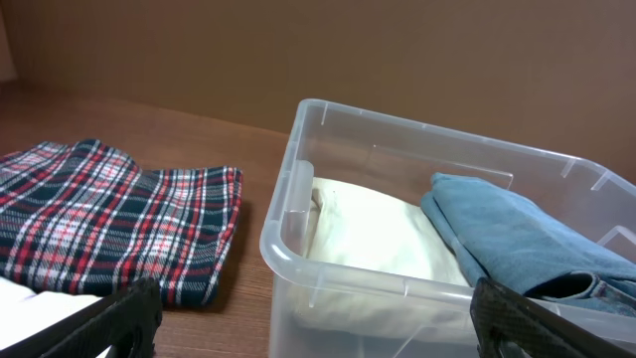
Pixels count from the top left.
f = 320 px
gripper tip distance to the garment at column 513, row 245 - 9.9 in
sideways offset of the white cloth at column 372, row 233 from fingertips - 2.0 in right
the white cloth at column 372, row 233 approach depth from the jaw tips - 7.4 in
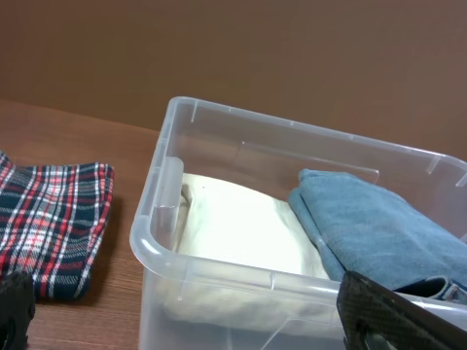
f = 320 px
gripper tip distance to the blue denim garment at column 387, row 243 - 10.0 in
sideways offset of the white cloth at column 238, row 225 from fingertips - 2.0 in right
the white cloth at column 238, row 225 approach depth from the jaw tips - 7.6 in
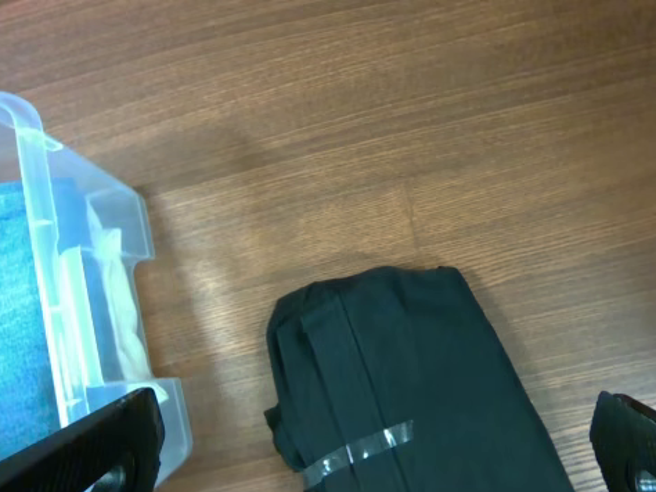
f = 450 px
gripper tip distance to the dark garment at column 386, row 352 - 8.7 in
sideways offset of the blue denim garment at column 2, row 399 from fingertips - 9.3 in left
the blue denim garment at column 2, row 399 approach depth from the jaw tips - 5.3 in
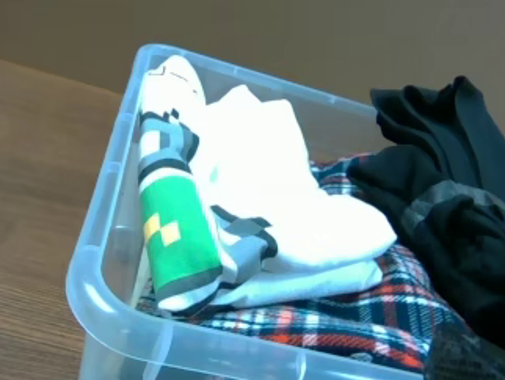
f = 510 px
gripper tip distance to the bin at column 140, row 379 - 3.7 in
